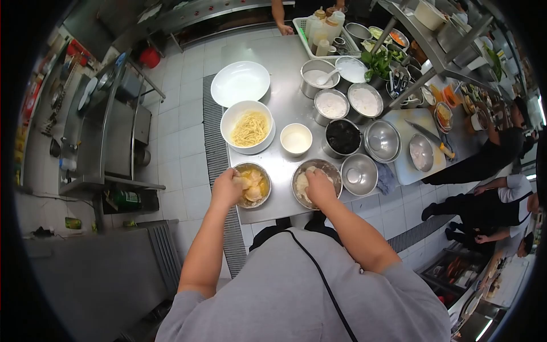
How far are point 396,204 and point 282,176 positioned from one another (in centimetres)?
143.6

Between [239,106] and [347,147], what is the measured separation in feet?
1.420

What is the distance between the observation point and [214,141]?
152.6cm

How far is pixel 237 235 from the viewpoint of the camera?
4.625 feet

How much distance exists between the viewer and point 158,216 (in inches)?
53.83

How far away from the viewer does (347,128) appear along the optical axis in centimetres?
59.5

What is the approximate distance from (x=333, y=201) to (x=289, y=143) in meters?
0.255

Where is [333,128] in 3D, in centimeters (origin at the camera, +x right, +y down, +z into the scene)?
(18.3, -14.2, 59.5)

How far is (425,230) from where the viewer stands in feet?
4.816

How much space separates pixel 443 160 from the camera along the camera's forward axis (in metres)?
0.644

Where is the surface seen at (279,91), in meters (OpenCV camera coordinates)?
(-0.013, -0.345, 0.724)

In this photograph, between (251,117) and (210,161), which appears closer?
(251,117)

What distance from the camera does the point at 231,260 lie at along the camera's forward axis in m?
1.359

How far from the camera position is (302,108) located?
2.332 feet

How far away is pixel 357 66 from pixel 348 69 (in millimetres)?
47

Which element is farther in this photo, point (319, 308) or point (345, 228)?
point (345, 228)

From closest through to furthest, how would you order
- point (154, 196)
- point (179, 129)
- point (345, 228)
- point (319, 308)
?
point (319, 308)
point (345, 228)
point (154, 196)
point (179, 129)

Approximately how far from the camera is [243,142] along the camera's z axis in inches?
25.04

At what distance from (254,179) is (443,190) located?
2.372 metres

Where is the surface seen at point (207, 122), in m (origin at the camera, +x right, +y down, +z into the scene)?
(-0.727, -0.457, 1.565)

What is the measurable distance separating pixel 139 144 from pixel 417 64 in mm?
2442

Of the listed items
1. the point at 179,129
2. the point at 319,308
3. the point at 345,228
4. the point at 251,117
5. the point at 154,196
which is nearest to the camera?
the point at 319,308

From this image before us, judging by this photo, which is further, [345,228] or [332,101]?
[332,101]
